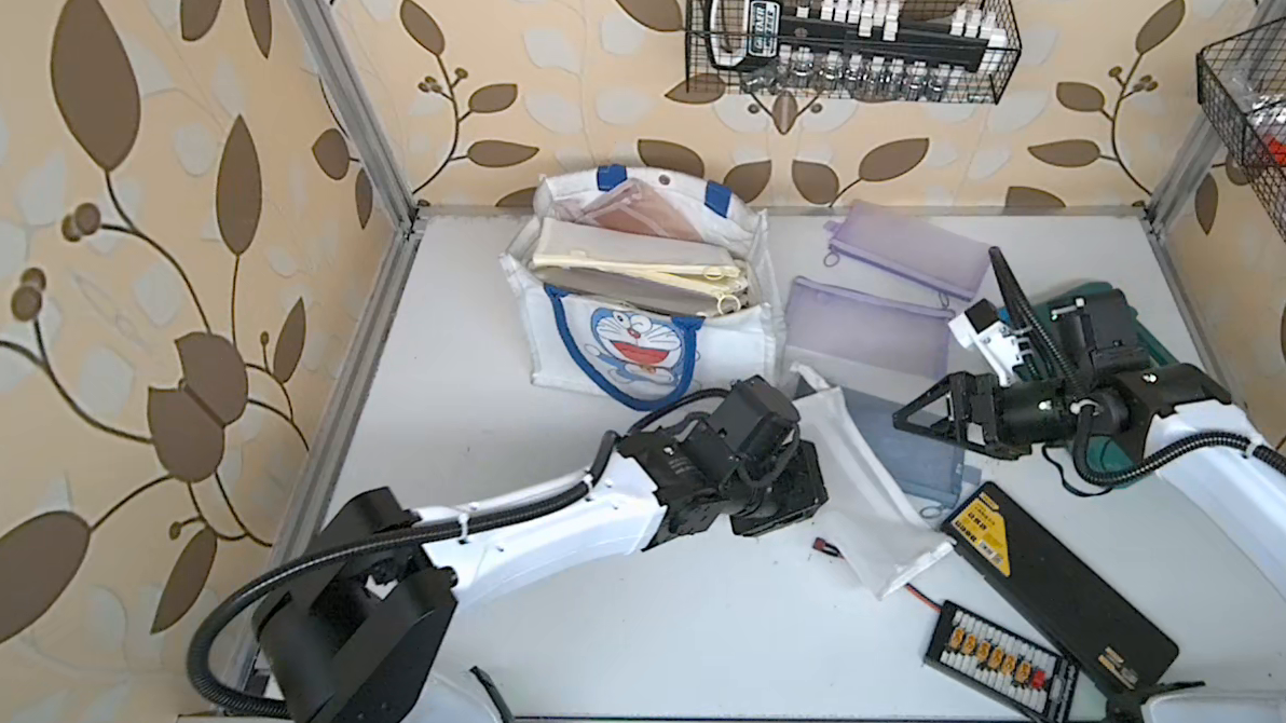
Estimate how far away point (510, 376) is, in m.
1.058
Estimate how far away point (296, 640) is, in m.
0.455
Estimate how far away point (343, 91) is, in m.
1.073
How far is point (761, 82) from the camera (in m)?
0.893
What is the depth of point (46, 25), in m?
0.641
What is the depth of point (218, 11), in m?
0.849
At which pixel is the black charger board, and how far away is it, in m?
(1036, 679), 0.794 m
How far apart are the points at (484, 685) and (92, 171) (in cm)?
55.7
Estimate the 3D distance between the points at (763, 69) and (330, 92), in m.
0.601
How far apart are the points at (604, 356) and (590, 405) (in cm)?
6.1
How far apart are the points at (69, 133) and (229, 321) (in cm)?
26.7
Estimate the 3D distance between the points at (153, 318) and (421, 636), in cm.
53.3
